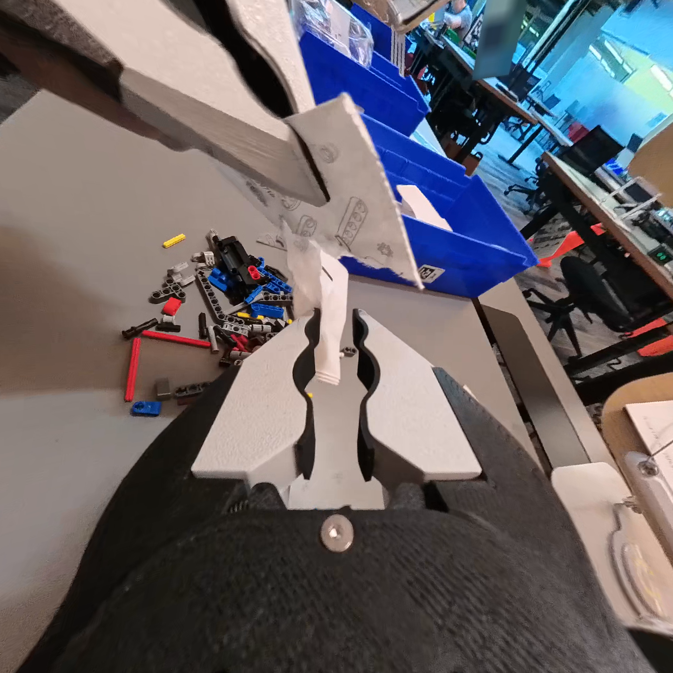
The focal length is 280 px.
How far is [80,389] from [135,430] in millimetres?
43

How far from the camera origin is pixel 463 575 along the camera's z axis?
0.04 m

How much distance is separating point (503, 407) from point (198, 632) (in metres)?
0.40

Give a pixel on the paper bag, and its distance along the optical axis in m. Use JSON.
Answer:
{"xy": [349, 204], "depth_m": 0.104}

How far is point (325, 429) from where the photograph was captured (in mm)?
240

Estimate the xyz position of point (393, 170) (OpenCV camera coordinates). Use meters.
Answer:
(0.090, -0.265, 0.449)

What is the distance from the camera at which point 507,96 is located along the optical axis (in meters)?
2.44

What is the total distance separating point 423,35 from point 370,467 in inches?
188.00

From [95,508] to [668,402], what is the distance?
0.43m

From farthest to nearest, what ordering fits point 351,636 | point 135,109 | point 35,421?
point 35,421, point 135,109, point 351,636

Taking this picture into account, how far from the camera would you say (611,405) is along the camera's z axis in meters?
0.28

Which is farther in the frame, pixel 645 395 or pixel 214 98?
pixel 645 395

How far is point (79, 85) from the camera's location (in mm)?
77

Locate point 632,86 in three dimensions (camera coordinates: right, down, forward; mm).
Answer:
(4574, -3860, 4358)

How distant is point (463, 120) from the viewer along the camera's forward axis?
10.282 ft

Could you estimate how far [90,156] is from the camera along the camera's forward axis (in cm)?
27.6

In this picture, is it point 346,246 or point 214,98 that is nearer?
point 214,98

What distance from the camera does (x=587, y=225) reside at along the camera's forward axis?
149.8 centimetres

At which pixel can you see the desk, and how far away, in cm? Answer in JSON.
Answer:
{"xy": [73, 182], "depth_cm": 25.3}
